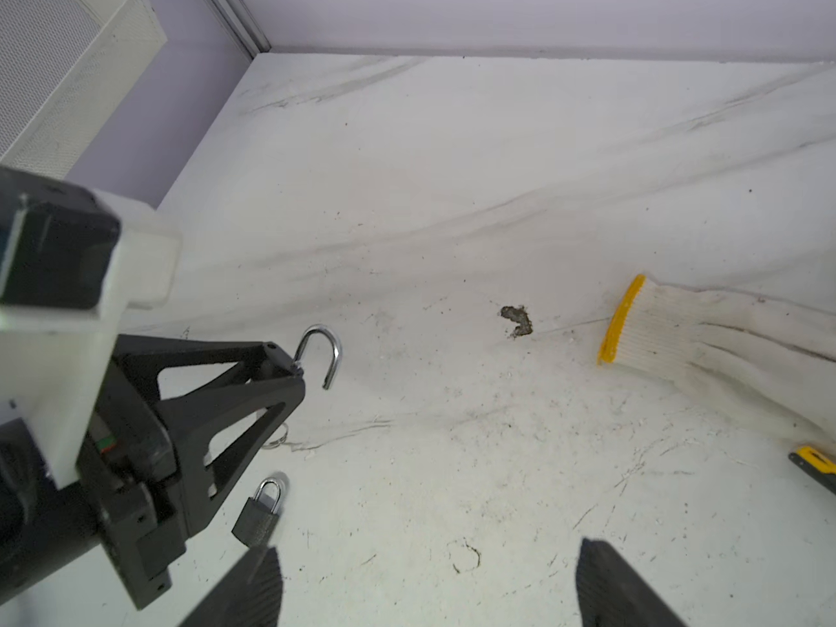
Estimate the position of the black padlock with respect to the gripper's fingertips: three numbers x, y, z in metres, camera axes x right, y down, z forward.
-0.134, 0.104, 0.257
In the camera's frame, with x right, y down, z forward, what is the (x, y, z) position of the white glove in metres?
0.214, 0.025, 0.270
